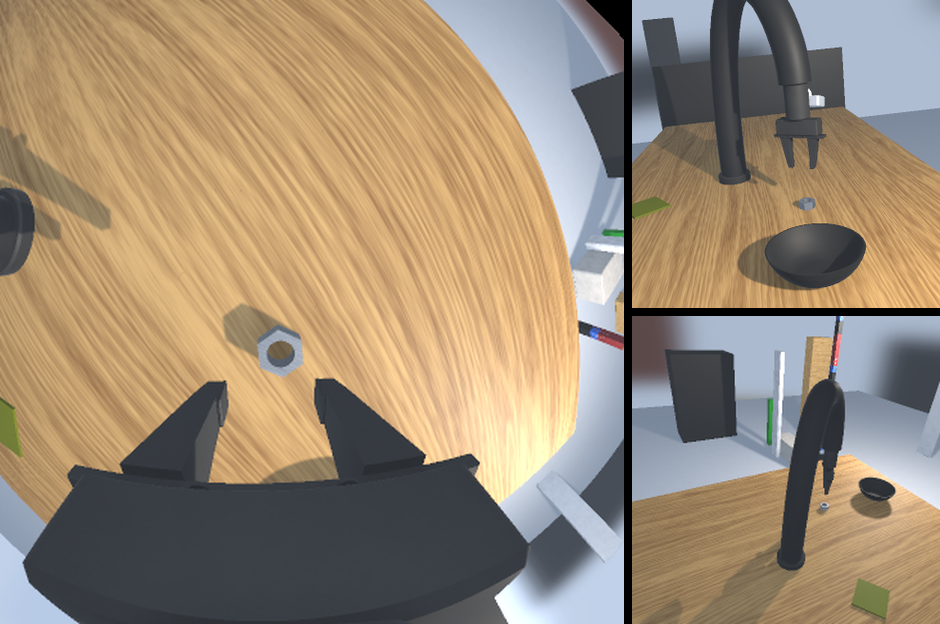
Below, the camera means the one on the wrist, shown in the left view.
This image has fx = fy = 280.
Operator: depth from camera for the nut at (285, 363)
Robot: 21.1 centimetres
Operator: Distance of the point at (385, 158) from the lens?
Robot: 20.2 centimetres
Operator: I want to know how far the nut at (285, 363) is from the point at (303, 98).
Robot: 21.4 centimetres
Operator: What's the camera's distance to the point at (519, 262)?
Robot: 24.0 centimetres
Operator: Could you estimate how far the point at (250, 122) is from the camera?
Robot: 18.2 centimetres
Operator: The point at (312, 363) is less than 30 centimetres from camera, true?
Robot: Yes
